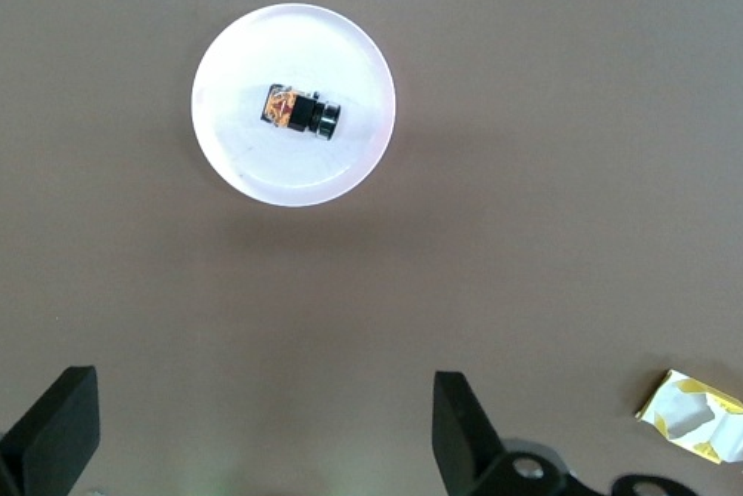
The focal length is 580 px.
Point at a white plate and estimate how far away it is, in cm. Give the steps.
Pixel: (302, 48)
Opposite edges: (193, 105), (394, 105)
Apparent size = 394 - 193 = 201 px
Real size ≈ 18.3 cm
Depth = focal length × real size / apparent size = 580 × 18.3 / 201 = 52.8 cm
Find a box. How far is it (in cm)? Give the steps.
Pixel: (697, 418)
Opposite edges: (691, 451), (717, 391)
Apparent size = √((717 - 691)² + (451 - 391)²) = 65 px
Real size ≈ 7.0 cm
Depth = focal length × real size / apparent size = 580 × 7.0 / 65 = 62.5 cm
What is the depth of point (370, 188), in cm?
55.9
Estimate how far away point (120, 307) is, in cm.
59.1
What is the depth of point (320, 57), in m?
0.523
